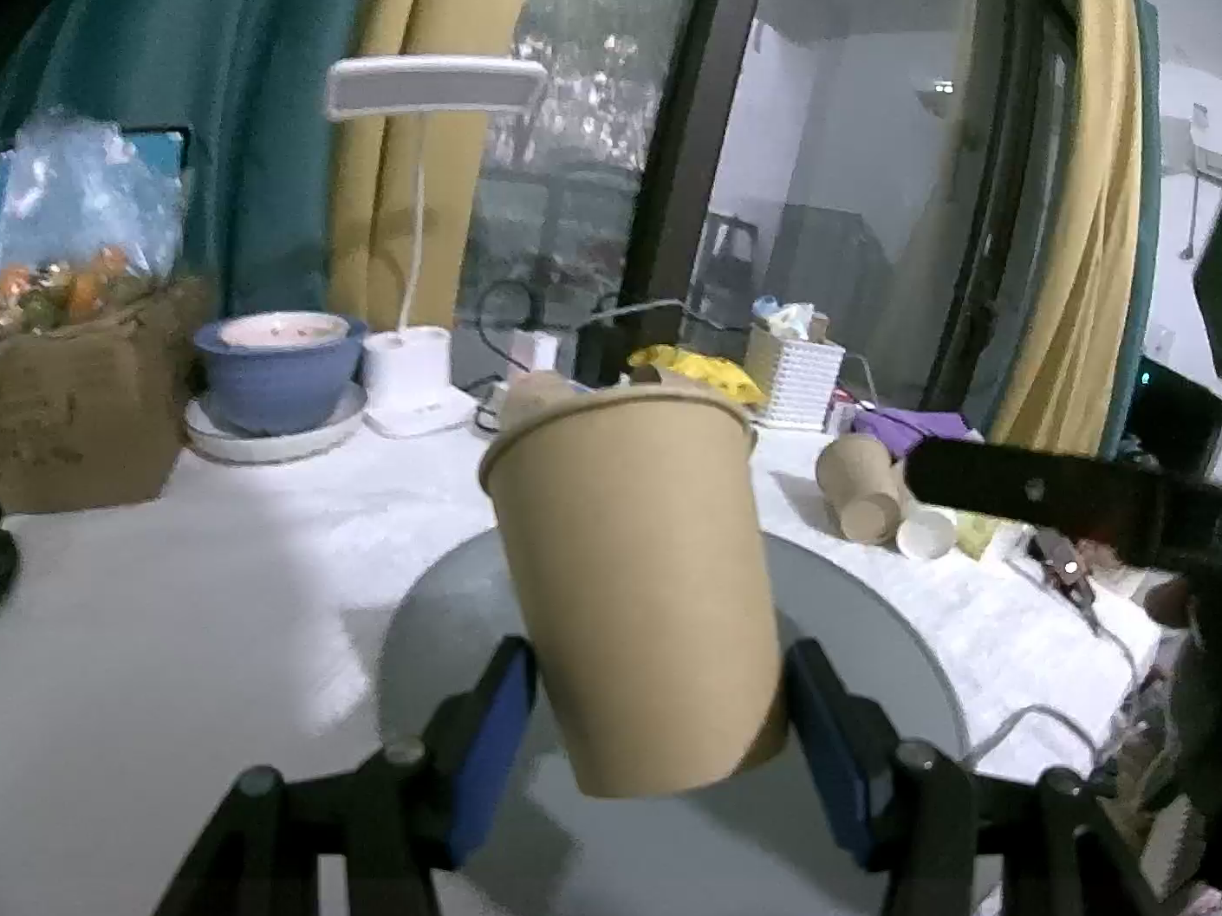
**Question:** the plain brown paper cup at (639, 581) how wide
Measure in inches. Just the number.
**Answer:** 2.1

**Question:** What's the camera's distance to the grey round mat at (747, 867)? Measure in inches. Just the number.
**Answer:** 6.6

